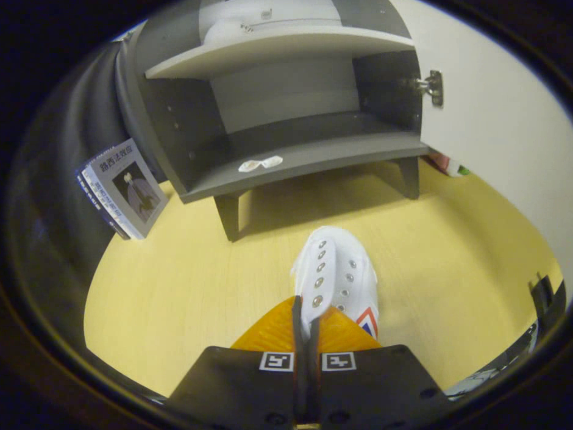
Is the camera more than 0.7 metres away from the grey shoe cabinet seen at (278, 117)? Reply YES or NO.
NO
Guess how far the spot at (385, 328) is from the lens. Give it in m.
About 0.154 metres
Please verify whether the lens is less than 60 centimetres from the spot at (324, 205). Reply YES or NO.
YES
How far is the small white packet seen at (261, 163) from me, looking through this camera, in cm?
About 23.2 centimetres
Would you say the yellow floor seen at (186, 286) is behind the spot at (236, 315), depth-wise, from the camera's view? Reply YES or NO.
YES
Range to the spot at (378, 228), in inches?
About 10.0 inches
